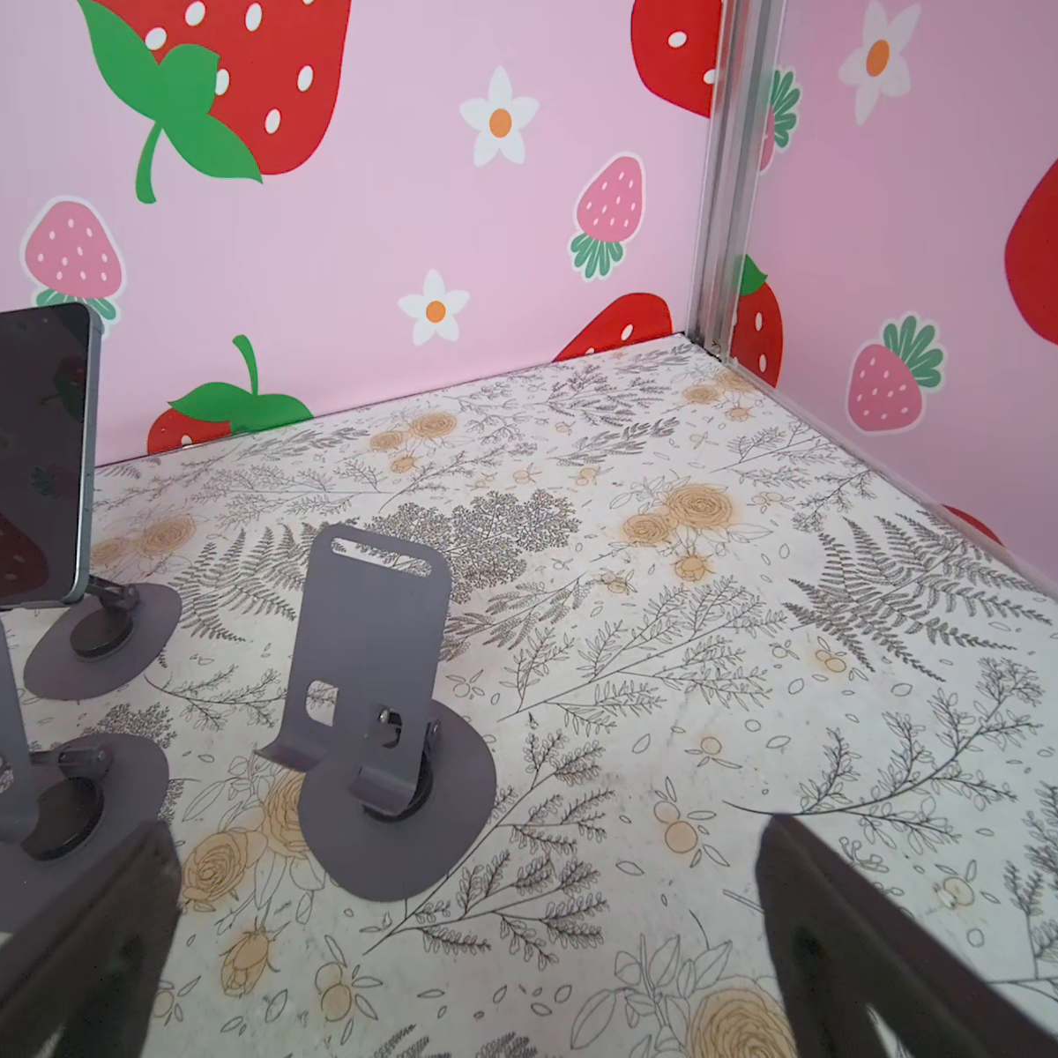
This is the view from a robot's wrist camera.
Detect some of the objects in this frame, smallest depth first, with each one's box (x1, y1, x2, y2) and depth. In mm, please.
1. gray phone stand: [257, 525, 496, 901], 206 mm
2. gray phone stand: [24, 576, 182, 701], 341 mm

